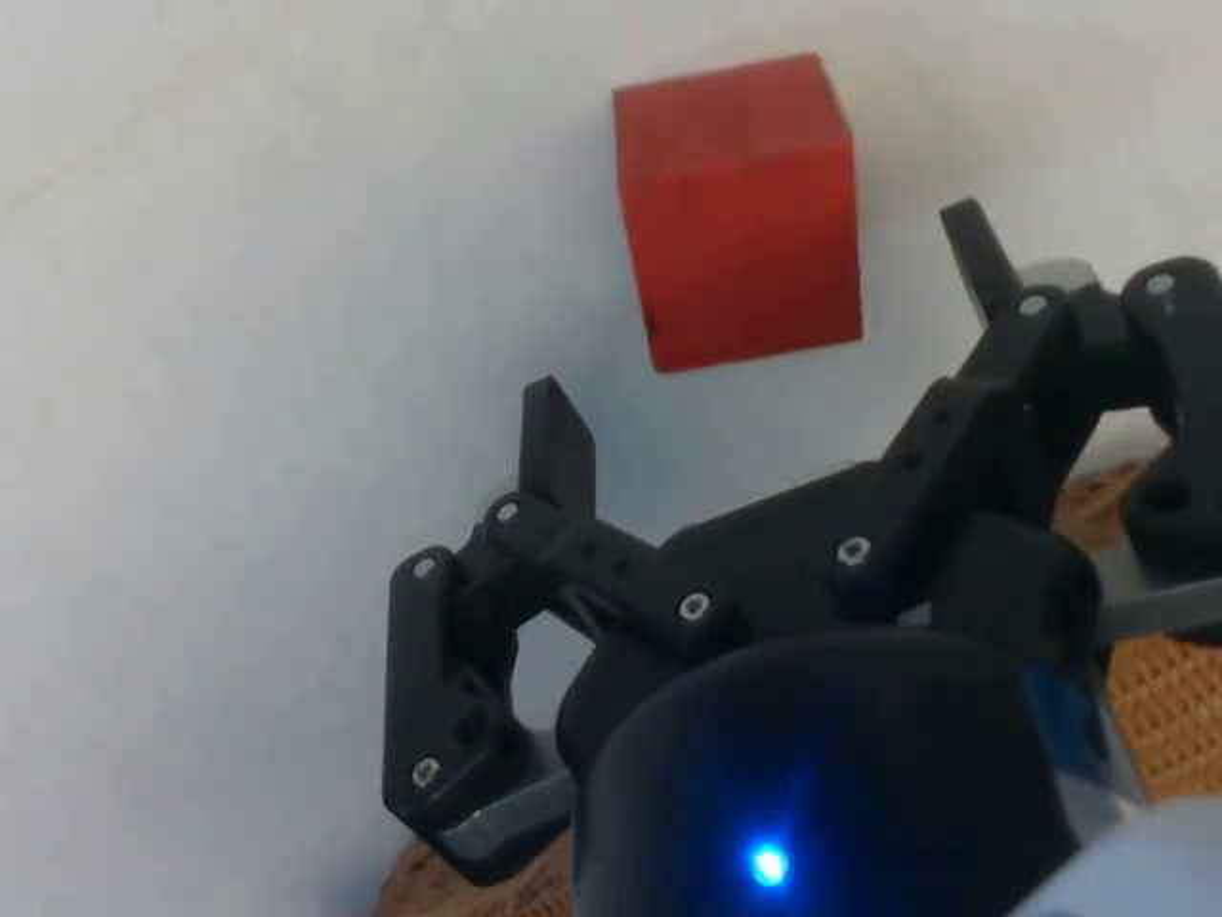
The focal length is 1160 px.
the cube near 739,205 length (m) = 0.067
width of the cube near 739,205 (m) = 0.047
depth at the cube near 739,205 (m) = 0.239
